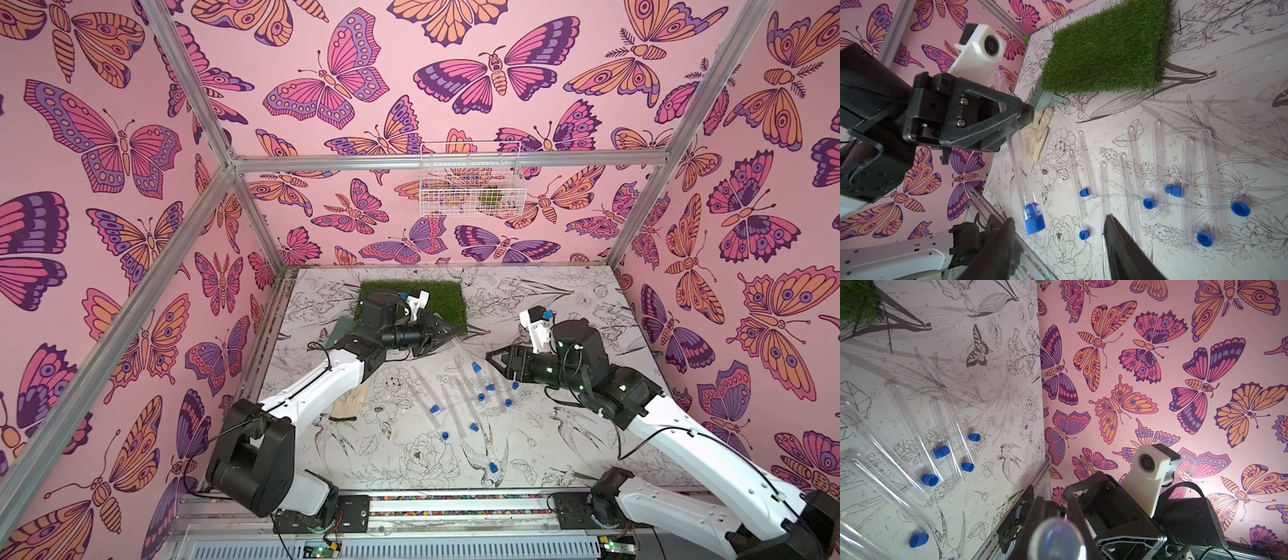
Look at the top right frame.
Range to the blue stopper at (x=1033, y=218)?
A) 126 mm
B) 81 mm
A)

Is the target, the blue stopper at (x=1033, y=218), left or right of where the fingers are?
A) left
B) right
A)

